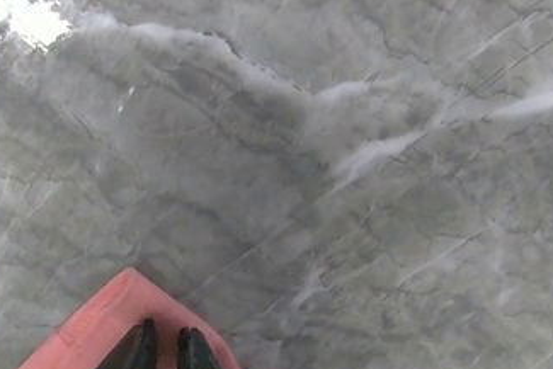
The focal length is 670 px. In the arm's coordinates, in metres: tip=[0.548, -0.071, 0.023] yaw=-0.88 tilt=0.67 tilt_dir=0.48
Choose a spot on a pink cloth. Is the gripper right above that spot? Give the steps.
Pink cloth: pixel (130, 300)
Spot straight below the gripper: (163, 333)
Error right in the picture ≈ -0.008 m
Error up in the picture ≈ 0.008 m
Picture right, in the arm's axes = (cos(yaw), sin(yaw)) = (cos(-0.88), sin(-0.88)) = (0.637, -0.771)
Picture up, in the arm's axes = (-sin(yaw), cos(yaw)) = (0.771, 0.637)
Move = error right * picture right + error up * picture up = -0.008 * (0.637, -0.771) + 0.008 * (0.771, 0.637) = (0.001, 0.011) m
Goal = tip + move = (0.548, -0.071) + (0.001, 0.011) = (0.549, -0.060) m
Length of the move = sqrt(0.001^2 + 0.011^2) = 0.011 m
Lined up (within 0.02 m)? 0.011 < 0.02, so yes
